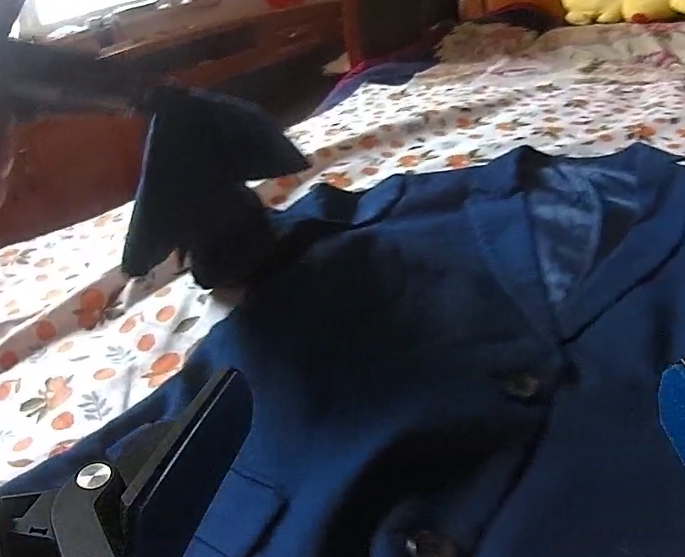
From the camera, how far is the jacket at x=622, y=324, in inches?
Answer: 11.2 inches
What distance is the point at x=181, y=402 from the camera at, in inches?
Answer: 12.5 inches
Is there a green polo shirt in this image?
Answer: no
